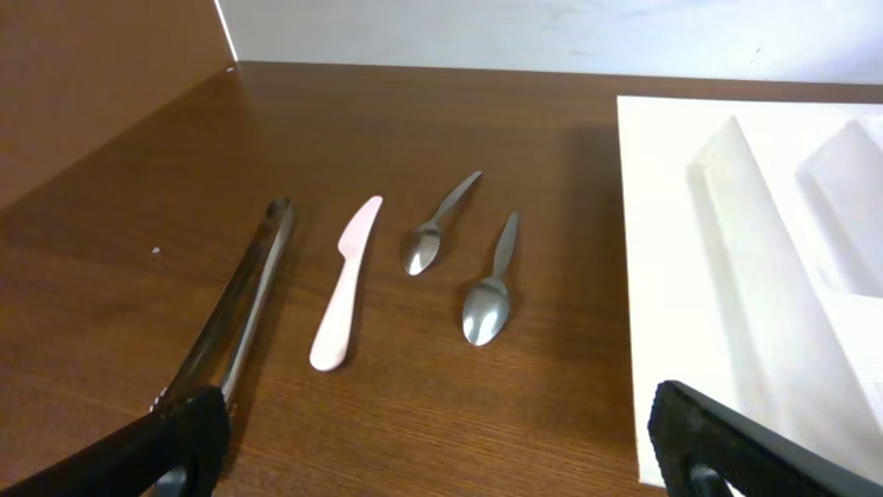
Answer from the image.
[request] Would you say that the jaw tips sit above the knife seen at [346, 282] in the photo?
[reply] No
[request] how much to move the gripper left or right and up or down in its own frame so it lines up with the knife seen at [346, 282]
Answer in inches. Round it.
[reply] Left 3 inches / down 3 inches
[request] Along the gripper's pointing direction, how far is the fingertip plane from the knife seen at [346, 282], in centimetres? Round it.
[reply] Approx. 20 centimetres
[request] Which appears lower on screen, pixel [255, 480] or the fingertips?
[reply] Pixel [255, 480]
